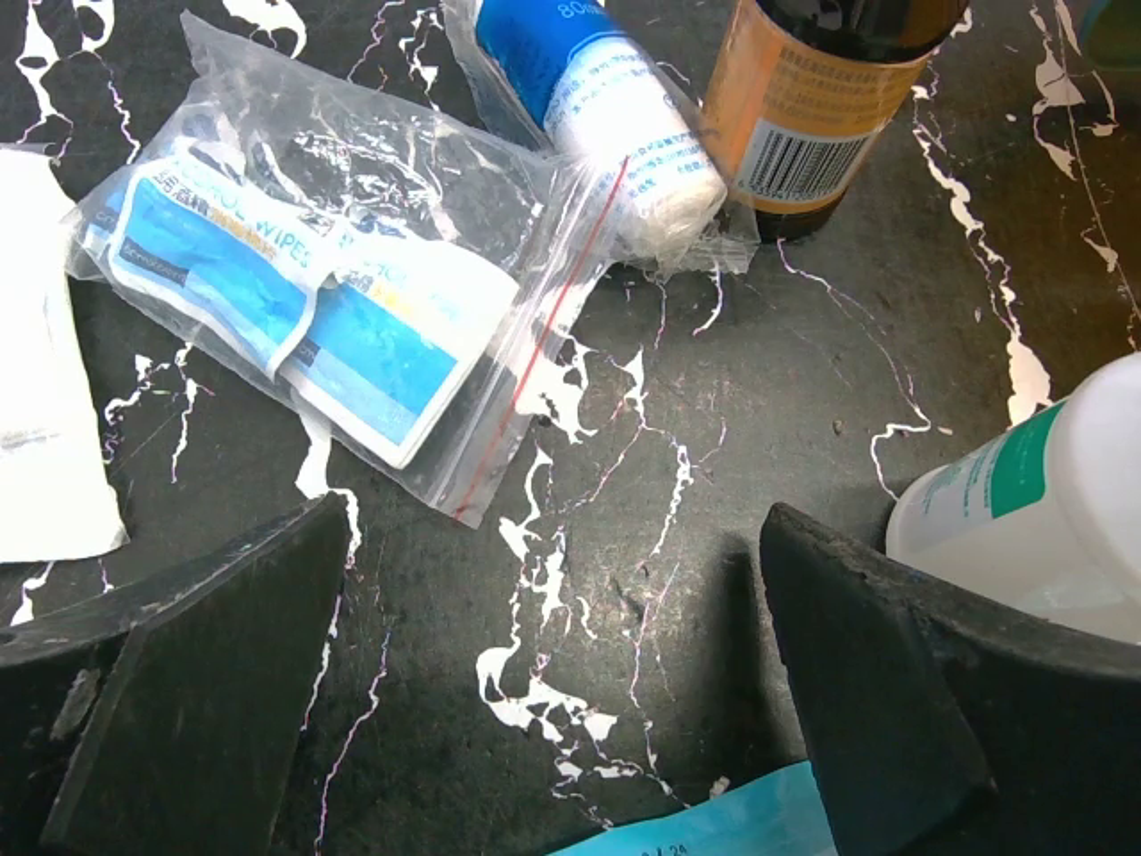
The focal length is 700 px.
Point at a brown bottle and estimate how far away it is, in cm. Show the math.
Position in the image: (812, 107)
Endpoints: (728, 29), (881, 131)
Apparent span = √((881 − 728)² + (131 − 29)²) = 184 px
True span ≈ 4.1 cm
Distance from the camera = focal length × true span / apparent span = 700 × 4.1 / 184 = 15.6 cm
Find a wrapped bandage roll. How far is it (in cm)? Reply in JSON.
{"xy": [607, 98], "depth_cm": 16.3}
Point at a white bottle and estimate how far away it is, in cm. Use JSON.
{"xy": [1052, 500], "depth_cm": 10.8}
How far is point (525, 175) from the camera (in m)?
0.189
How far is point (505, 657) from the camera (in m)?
0.147
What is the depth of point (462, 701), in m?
0.144
